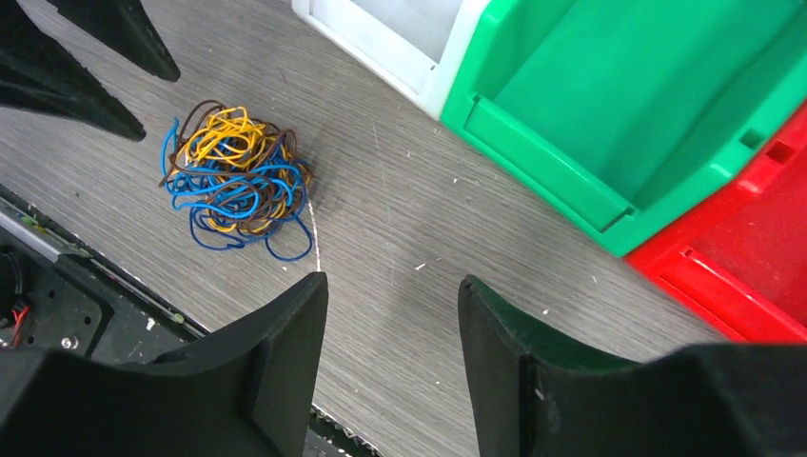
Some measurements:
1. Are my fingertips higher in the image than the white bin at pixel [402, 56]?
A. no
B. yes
A
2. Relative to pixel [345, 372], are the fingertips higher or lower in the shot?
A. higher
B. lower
A
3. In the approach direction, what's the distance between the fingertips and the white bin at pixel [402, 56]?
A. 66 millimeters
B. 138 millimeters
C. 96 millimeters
B
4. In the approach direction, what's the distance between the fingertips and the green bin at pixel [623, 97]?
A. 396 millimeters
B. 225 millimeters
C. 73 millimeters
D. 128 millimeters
D
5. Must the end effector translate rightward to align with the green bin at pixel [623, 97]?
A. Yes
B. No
A
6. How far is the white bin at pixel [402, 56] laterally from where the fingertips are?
right by 5 millimeters
